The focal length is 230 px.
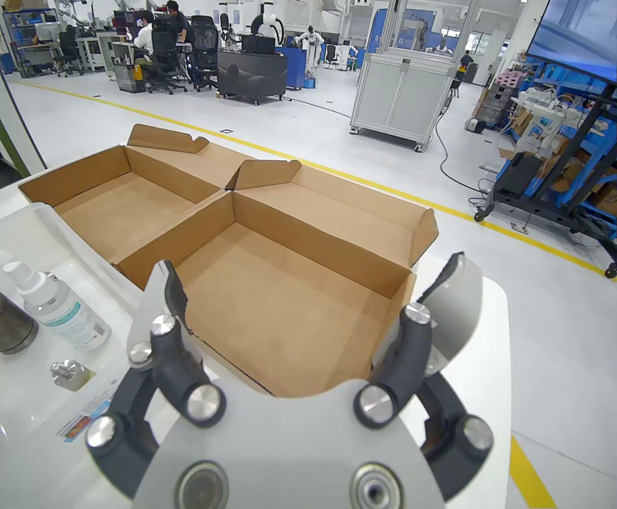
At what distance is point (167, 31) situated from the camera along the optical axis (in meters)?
3.255

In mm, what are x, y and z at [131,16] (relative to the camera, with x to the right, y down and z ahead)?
(-2402, -3342, 2999)

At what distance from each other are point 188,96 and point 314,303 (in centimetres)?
440.1

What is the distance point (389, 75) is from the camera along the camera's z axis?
2470 millimetres

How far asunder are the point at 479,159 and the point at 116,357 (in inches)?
143.39

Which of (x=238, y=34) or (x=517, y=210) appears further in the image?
(x=238, y=34)

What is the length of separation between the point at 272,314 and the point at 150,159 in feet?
1.397

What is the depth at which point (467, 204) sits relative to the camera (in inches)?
73.82

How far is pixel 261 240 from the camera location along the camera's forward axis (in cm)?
42.2

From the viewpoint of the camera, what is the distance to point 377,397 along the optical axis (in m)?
0.057

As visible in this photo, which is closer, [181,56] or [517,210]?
[517,210]

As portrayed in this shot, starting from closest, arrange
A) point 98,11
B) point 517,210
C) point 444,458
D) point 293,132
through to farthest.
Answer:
point 444,458 < point 517,210 < point 293,132 < point 98,11

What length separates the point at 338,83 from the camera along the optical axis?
19.093ft

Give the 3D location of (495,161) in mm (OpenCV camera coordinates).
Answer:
(2495, -1085, 2737)

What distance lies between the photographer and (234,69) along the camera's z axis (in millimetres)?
3249

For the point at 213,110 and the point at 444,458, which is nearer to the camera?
the point at 444,458

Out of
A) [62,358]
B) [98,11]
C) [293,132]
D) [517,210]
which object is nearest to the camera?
[62,358]

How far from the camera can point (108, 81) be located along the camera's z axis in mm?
3962

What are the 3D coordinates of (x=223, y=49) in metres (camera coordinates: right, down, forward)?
(-1.184, -3.148, 3.516)

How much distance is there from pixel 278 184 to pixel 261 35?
4025 millimetres

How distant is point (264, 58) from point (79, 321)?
13.550 ft

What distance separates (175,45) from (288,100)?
1.942 m

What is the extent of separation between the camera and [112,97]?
3220mm
